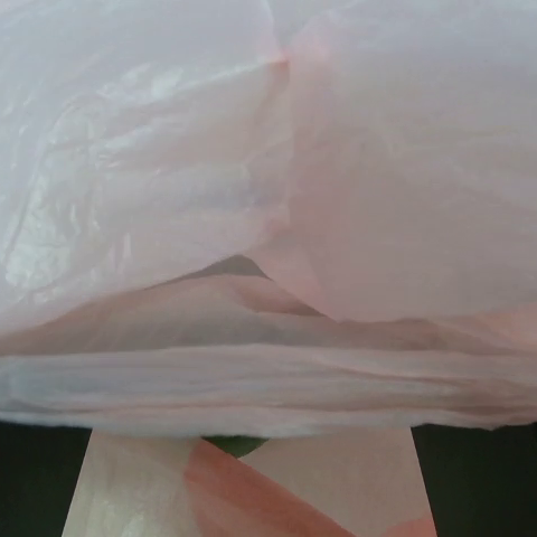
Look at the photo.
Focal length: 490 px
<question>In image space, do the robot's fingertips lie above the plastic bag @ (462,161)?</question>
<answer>No.</answer>
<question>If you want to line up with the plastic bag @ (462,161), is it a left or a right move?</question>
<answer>Right.</answer>
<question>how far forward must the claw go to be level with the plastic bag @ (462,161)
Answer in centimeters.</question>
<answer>Approx. 7.9 cm.</answer>
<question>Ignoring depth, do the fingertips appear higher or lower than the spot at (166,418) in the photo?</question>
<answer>Higher.</answer>
